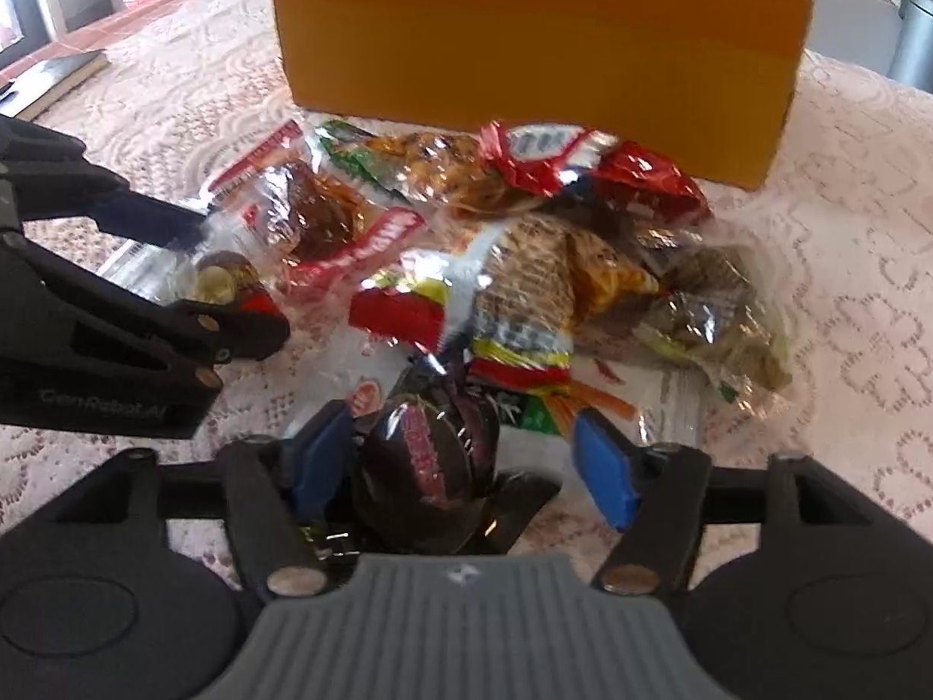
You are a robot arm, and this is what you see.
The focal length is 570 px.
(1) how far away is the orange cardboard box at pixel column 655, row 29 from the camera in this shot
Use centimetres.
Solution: It's about 23.6 centimetres away.
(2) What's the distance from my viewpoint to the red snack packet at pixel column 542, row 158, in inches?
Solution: Around 7.6 inches.
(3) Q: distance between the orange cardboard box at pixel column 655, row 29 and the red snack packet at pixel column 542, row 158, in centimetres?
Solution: Estimated: 10.7 centimetres.
